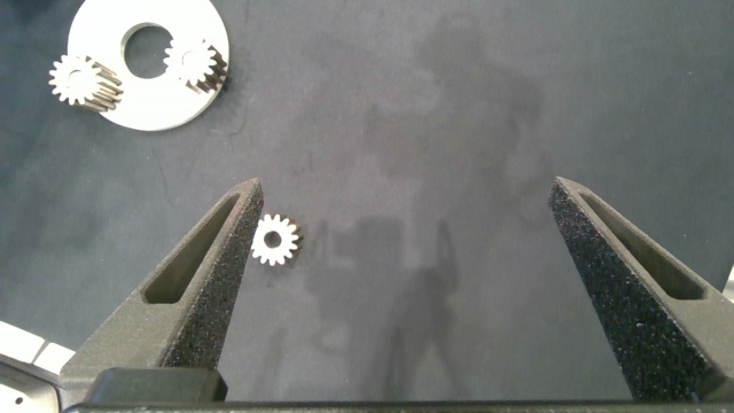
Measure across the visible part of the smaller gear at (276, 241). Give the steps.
True size ≈ 3.8 cm
Edge pixels: (270, 265), (282, 219)
Apparent size = sqrt((282 - 270)^2 + (265 - 219)^2) = 48 px
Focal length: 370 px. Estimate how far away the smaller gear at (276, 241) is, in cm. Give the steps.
Depth = focal length * true size / apparent size = 370 * 3.8 / 48 = 29.3 cm
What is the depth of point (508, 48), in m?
0.33
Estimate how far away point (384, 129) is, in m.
0.33
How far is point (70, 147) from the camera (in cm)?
32.6
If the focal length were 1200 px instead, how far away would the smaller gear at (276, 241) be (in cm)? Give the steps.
Depth = focal length * true size / apparent size = 1200 * 3.8 / 48 = 95.0 cm
